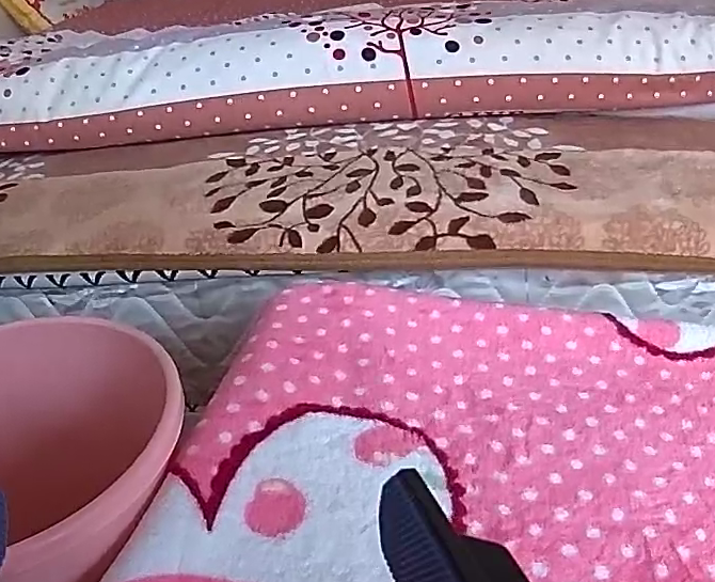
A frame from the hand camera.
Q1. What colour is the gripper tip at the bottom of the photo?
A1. Black

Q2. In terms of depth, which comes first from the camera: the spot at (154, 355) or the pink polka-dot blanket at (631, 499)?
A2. the pink polka-dot blanket at (631, 499)

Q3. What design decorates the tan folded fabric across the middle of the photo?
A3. Branches with dark brown leaves

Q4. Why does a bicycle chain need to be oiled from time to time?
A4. Oil reduces friction and helps prevent rust, so the chain runs smoothly and lasts longer.

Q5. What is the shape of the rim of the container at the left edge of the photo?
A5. Round and curved

